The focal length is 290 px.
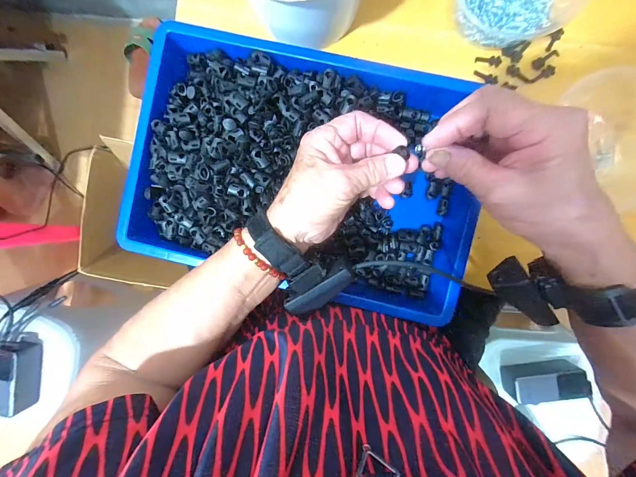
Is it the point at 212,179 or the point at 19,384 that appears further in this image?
the point at 19,384

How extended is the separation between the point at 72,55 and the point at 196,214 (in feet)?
3.477

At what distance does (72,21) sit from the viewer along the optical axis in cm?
87.8

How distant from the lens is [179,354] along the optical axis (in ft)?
0.825

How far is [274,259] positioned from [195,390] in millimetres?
111

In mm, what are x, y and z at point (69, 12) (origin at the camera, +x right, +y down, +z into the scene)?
(-745, -677, 860)

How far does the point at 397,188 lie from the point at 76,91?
124.4 cm

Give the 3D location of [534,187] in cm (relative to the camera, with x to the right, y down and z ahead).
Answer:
(13.6, -3.2, 18.1)

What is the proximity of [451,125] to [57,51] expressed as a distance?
4.087 feet

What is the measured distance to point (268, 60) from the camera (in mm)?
301

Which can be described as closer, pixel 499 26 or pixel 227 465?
pixel 227 465

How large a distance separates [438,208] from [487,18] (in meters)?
0.215

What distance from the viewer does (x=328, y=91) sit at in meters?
0.291

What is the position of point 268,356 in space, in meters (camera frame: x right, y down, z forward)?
(-0.039, 0.093, 0.225)

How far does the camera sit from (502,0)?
1.049ft

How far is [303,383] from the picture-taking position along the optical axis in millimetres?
192

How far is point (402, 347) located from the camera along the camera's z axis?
0.882 ft

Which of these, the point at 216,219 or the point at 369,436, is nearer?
the point at 369,436

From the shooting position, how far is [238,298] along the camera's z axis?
0.863 feet

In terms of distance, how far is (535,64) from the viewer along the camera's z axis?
1.123 feet

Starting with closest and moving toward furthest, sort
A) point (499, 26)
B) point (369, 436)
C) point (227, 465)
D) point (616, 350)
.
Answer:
point (227, 465), point (369, 436), point (616, 350), point (499, 26)

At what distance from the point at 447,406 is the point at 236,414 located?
152 millimetres

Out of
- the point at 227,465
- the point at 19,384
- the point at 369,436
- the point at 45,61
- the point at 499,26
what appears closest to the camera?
the point at 227,465
